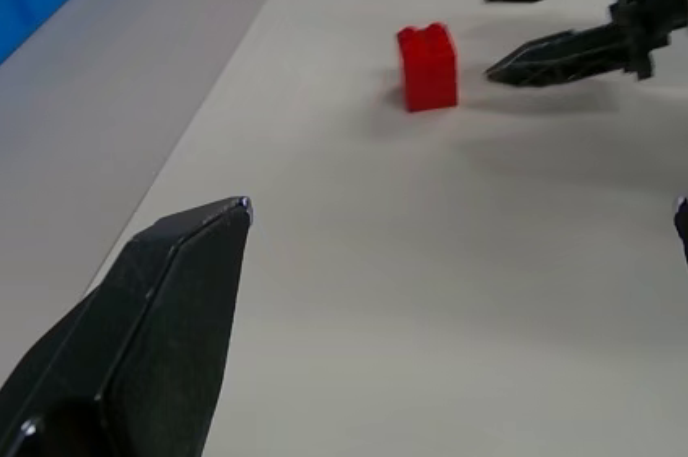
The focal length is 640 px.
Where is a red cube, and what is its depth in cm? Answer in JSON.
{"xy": [429, 65], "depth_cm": 34.7}
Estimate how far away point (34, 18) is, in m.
0.473
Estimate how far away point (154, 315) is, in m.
0.067
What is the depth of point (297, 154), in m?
0.355
